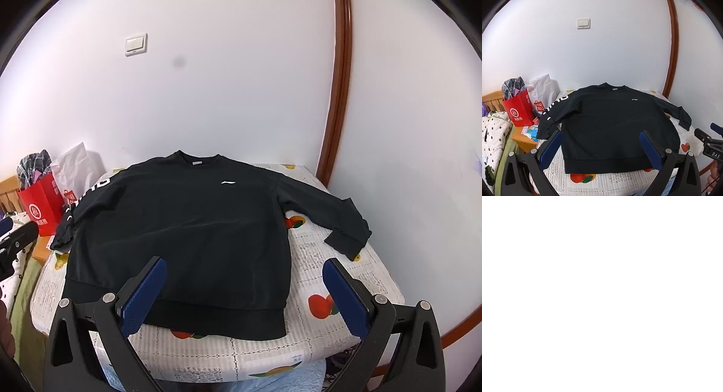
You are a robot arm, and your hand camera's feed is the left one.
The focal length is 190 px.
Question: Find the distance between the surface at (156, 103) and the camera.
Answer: ~55.4 cm

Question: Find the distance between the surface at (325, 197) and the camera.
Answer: ~55.4 cm

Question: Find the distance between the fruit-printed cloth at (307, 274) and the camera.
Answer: ~35.5 cm

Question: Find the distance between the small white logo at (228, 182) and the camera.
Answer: ~59.5 cm

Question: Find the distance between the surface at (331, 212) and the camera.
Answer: ~49.9 cm

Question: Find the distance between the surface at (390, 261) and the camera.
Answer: ~43.8 cm

